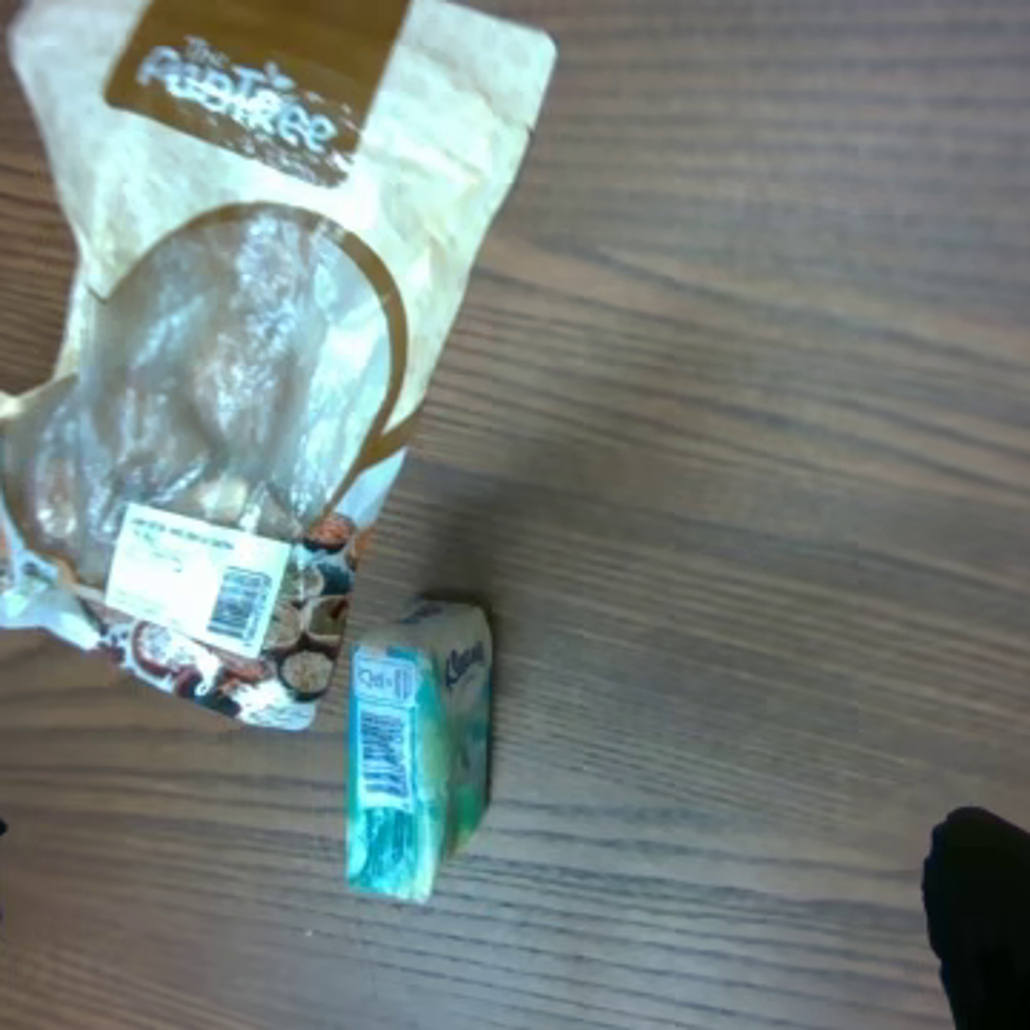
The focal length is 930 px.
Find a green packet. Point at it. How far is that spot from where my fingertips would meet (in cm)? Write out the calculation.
Where the fingertips would meet: at (482, 851), depth ≈ 9.5 cm
Green packet: at (419, 725), depth ≈ 24.5 cm
Forward = object depth - fingertip depth = 24.5 - 9.5 = 15.0 cm
Right of the fingertips ≈ -1.7 cm
Down from the fingertips ≈ 2.2 cm
Distance = √(forward² + right² + down²) = √(15.0² + (-1.7)² + 2.2²) = 15.3 cm
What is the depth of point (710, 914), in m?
0.29
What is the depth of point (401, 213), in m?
0.27
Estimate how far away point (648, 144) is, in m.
0.27
